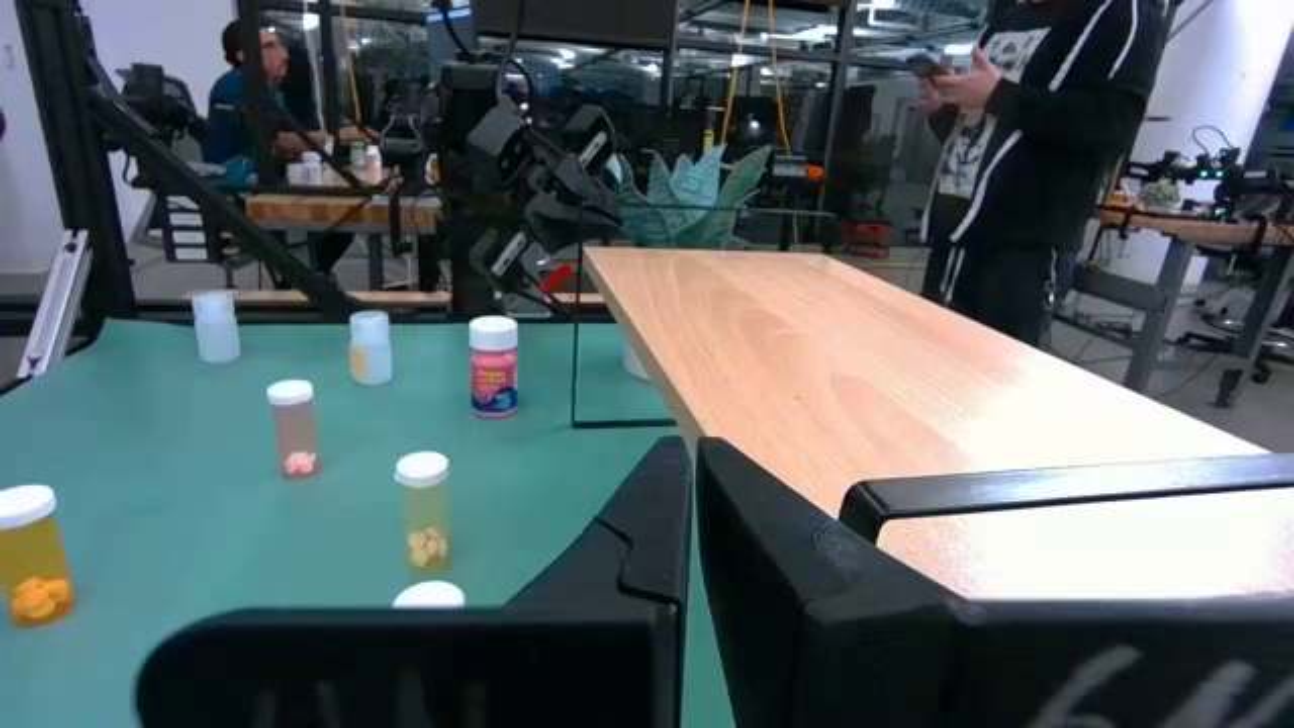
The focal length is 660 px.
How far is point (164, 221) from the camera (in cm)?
174.2
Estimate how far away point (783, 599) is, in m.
0.065
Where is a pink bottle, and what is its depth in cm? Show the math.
Pixel: (492, 330)
Edge pixels: (493, 316), (493, 417)
Apparent size = 417 - 316 = 101 px
True size ≈ 8.3 cm
Distance = focal length · true size / apparent size = 660 · 8.3 / 101 = 54.2 cm
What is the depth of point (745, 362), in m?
0.275
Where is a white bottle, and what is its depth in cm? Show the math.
Pixel: (213, 304)
Edge pixels: (211, 291), (221, 362)
Apparent size = √((221 - 211)² + (362 - 291)²) = 72 px
True size ≈ 6.5 cm
Distance = focal length · true size / apparent size = 660 · 6.5 / 72 = 59.6 cm
